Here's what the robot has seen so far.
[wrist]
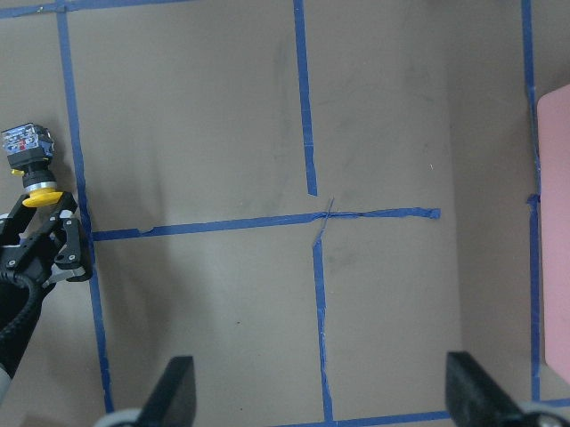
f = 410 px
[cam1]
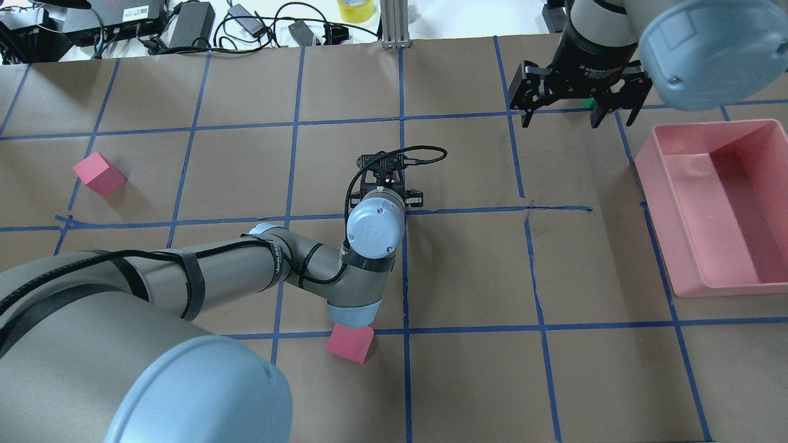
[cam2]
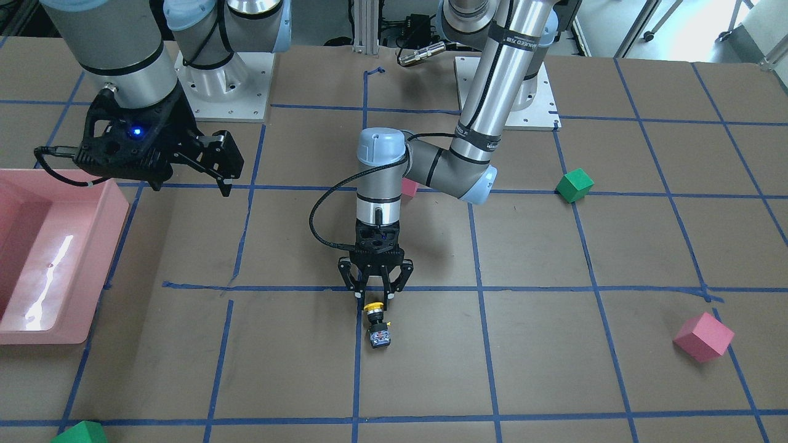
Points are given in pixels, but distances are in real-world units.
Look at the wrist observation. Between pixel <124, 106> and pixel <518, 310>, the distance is 18.8 inches.
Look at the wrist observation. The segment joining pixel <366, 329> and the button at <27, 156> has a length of 15.4 inches.
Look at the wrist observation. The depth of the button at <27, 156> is 15.8 inches.
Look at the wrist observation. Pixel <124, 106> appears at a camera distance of 16.8 inches.
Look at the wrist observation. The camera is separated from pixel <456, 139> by 17.1 inches.
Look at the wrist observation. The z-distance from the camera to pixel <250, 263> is 17.6 inches.
